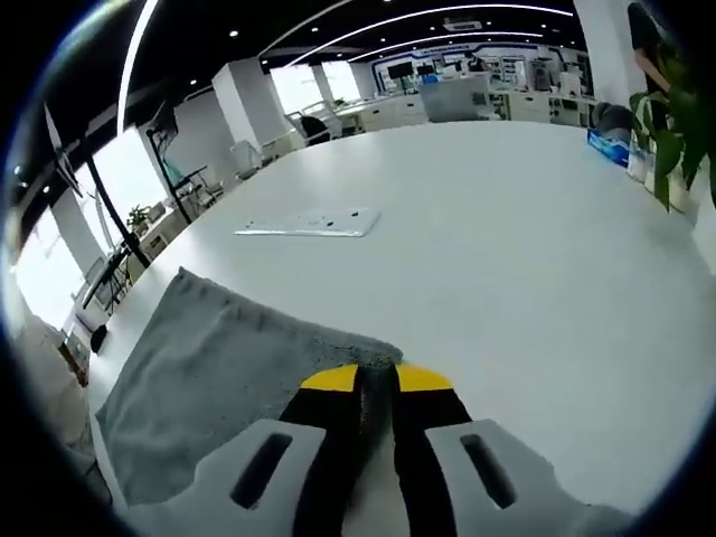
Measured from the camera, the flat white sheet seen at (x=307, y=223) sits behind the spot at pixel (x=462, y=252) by 5.0 inches.
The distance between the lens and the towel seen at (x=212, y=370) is 6.2 inches.
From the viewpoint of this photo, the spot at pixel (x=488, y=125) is 20.4 inches away.
